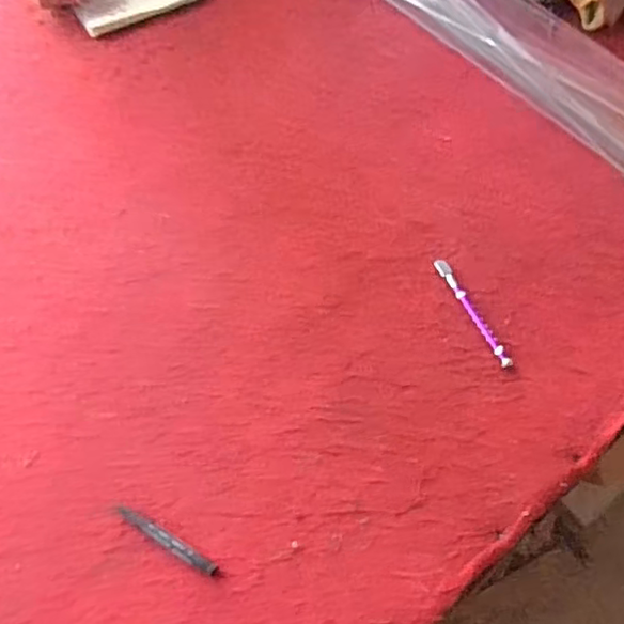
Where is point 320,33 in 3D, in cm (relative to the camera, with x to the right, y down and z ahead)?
(2.2, -39.8, 109.6)

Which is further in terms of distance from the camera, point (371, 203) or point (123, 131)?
point (123, 131)

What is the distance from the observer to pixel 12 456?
0.82 m

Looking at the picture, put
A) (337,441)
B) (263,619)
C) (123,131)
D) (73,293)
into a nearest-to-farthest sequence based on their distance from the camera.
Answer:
(263,619) → (337,441) → (73,293) → (123,131)

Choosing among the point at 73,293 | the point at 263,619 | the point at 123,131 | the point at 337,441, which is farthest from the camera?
the point at 123,131

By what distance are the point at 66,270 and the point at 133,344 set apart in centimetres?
14.6

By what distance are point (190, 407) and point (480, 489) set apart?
1.087 ft

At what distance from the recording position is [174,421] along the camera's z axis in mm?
797

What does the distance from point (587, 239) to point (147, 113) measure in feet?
2.05

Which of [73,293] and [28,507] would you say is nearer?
[28,507]

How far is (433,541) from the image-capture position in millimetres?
701

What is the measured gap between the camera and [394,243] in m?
0.89

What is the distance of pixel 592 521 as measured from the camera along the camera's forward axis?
4.502 ft

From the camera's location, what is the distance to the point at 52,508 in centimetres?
78.1

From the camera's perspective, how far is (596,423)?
73.7cm

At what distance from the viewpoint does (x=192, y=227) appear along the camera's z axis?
3.117 feet

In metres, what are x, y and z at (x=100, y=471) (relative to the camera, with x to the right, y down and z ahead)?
(-0.221, 0.177, 0.789)

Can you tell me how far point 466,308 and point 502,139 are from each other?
26.5 cm

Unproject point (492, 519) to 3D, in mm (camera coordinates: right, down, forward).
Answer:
(189, 220, 695)

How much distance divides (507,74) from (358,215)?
0.31 meters

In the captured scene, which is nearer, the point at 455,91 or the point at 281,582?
the point at 281,582

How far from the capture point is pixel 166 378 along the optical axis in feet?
2.71

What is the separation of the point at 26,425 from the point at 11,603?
0.19 meters
